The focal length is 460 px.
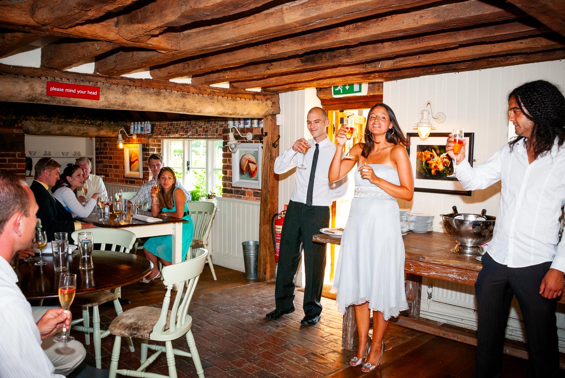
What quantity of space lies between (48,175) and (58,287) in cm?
212

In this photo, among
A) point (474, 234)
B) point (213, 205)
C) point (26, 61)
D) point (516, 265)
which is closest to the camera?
point (516, 265)

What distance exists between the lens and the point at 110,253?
3453 mm

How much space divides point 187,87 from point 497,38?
3.13 meters

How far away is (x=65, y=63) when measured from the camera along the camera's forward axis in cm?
389

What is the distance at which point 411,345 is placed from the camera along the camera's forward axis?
3.79 meters

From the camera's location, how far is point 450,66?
4156mm

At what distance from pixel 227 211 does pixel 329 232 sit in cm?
308

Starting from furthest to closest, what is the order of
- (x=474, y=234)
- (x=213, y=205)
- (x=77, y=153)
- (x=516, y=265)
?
(x=77, y=153)
(x=213, y=205)
(x=474, y=234)
(x=516, y=265)

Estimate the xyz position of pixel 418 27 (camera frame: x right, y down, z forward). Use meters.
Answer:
(0.86, -1.01, 2.86)

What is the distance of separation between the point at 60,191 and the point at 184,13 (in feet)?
10.0

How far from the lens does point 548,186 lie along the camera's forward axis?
229 cm

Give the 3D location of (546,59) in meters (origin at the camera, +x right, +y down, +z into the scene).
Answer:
(2.12, -1.04, 3.66)

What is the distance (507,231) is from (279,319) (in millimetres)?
2546

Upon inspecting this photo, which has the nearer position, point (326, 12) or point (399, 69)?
point (326, 12)

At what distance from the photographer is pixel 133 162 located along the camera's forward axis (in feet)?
27.6

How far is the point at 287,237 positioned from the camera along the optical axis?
4.34 metres

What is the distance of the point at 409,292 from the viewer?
169 inches

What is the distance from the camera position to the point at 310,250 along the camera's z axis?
4215mm

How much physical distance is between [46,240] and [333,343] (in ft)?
7.65

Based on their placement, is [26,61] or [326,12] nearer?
[326,12]

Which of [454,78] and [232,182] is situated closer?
[454,78]

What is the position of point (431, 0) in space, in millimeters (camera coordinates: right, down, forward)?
(783, -991, 2393)
